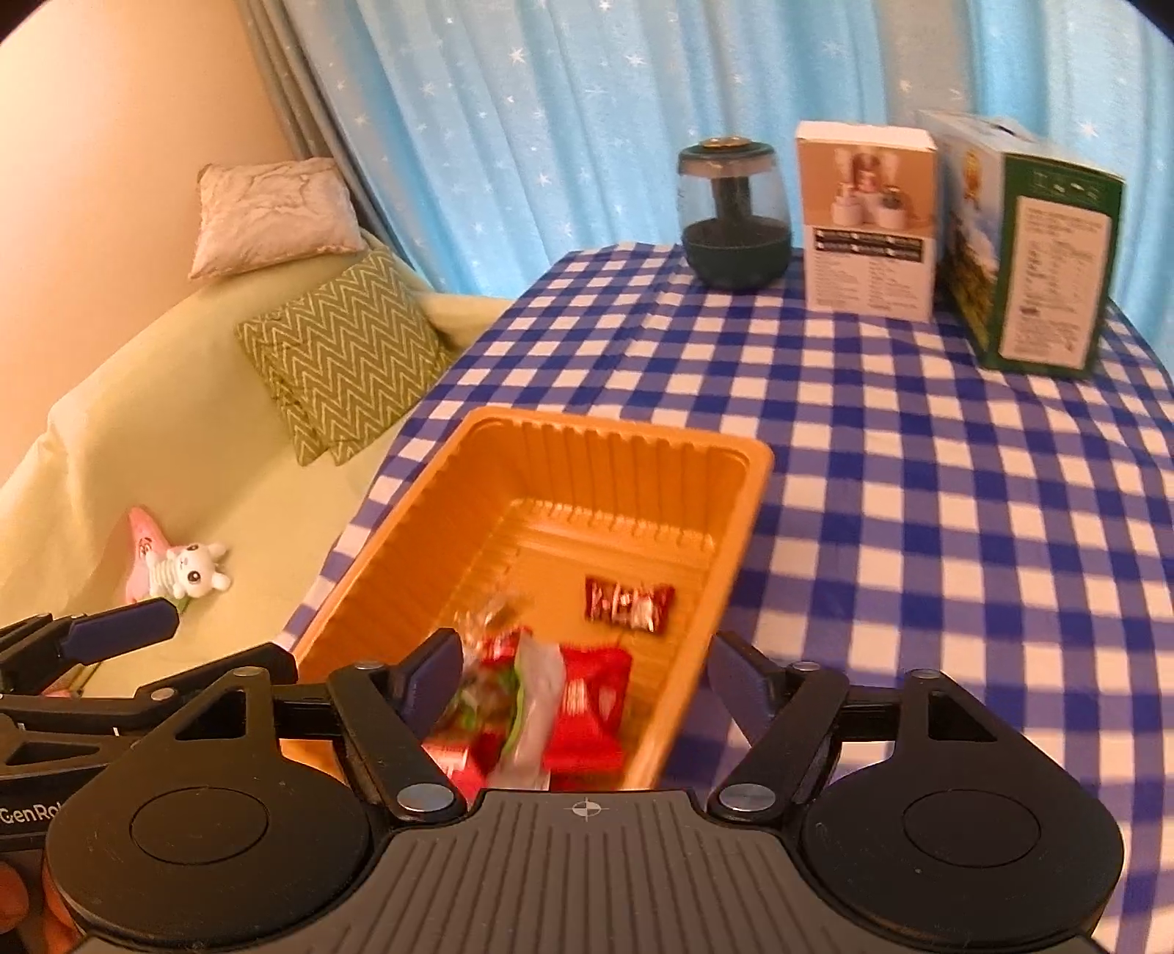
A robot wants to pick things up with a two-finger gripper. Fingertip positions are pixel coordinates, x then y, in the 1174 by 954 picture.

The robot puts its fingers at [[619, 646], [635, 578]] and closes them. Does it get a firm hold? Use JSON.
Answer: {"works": true}

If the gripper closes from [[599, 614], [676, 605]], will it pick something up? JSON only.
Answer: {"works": false, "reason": "finger_hits_object"}

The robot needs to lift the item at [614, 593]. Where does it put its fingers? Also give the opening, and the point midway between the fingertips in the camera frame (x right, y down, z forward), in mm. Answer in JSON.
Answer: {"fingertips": [[618, 645], [634, 579]], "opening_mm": 46, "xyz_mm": [24, 61, 322]}

